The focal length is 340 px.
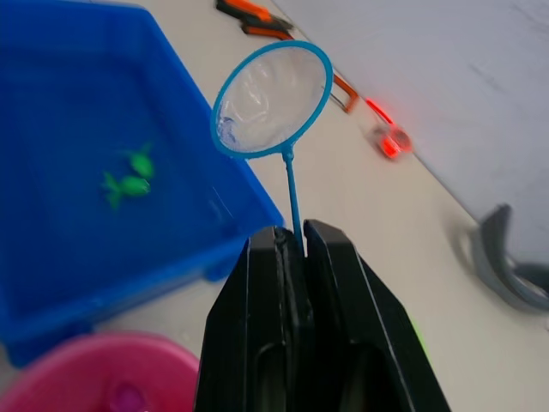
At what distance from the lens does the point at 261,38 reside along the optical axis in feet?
2.031

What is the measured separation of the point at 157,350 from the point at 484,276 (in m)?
0.492

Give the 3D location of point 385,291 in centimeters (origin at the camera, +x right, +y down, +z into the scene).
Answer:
(2.1, 1.7, 6.5)

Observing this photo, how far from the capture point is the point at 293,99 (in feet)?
0.598

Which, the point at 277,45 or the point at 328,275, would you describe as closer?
the point at 328,275

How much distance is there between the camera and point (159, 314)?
0.841ft

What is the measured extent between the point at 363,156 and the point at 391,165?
5.9cm

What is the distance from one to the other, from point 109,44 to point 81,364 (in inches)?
12.99

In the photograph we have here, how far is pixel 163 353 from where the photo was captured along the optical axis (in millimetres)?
195

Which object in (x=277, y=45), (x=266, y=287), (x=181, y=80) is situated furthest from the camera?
(x=181, y=80)

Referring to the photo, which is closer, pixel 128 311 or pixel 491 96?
pixel 128 311

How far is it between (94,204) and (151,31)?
0.208 meters

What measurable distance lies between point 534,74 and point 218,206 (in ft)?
1.747

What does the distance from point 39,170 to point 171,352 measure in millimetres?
201

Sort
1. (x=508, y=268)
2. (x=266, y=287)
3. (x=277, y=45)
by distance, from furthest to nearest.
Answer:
(x=508, y=268) → (x=277, y=45) → (x=266, y=287)

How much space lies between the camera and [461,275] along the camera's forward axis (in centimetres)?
47.9

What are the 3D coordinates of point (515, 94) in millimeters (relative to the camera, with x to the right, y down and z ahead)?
(392, -175, 536)

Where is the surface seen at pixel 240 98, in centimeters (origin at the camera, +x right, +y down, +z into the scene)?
(-1.9, -5.9, 19.0)

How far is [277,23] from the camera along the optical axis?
2.165 feet

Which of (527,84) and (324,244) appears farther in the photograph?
(527,84)

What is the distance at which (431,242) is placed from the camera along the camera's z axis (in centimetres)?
49.3

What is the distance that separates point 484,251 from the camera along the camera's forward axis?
1.674 ft

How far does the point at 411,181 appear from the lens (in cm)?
56.6
